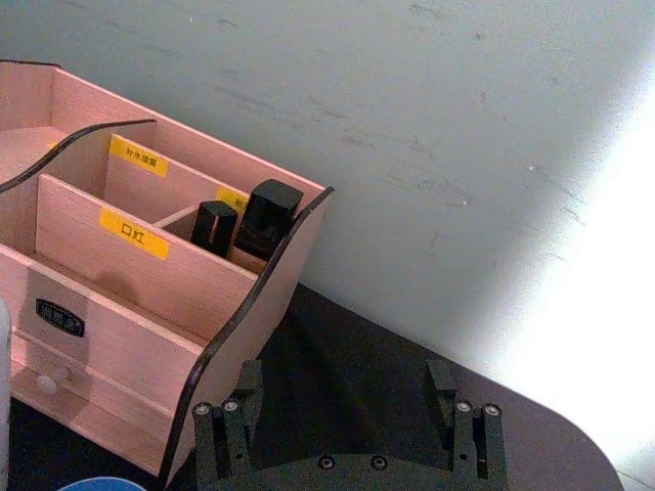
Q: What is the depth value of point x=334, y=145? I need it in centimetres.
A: 39.4
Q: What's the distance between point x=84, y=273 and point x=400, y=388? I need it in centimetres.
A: 26.8
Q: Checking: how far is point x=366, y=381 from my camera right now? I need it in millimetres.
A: 347
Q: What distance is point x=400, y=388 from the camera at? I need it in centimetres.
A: 35.6
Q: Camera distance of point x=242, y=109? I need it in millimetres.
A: 409
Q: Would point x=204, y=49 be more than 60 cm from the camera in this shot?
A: Nope
